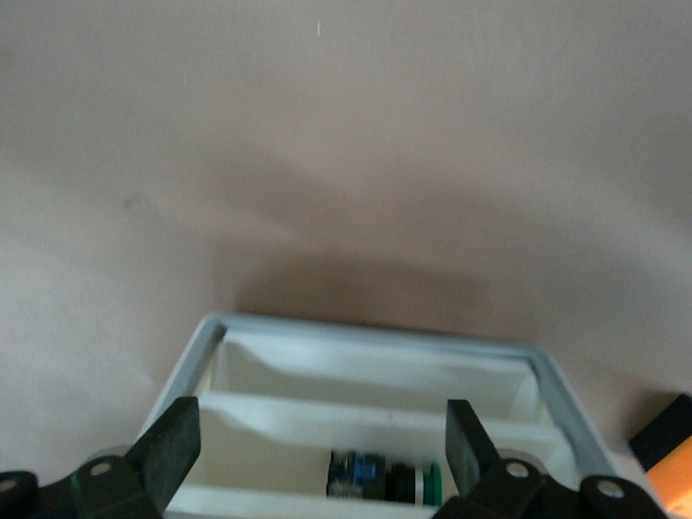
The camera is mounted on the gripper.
- Is the surface at (399, 278) set back farther from the camera than the surface at (563, 21)? Yes or no?
- Yes.
- Give the range difference of the surface at (580, 308) relative to the surface at (567, 124). In inches, please. Tell me briefly.
- Around 2.5 inches, I think.
- More than 29 inches between the camera and the surface at (88, 171)? Yes or no?
- No.
